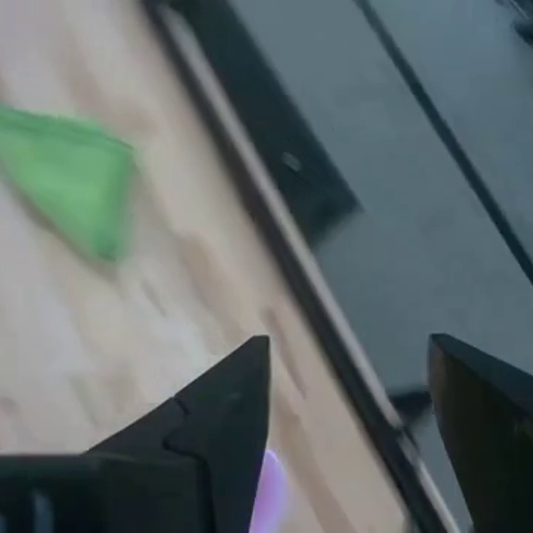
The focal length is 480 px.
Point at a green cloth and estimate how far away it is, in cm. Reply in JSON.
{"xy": [67, 163], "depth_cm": 49.2}
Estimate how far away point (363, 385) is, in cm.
55.5
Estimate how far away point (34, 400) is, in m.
0.433
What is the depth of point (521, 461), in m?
0.068
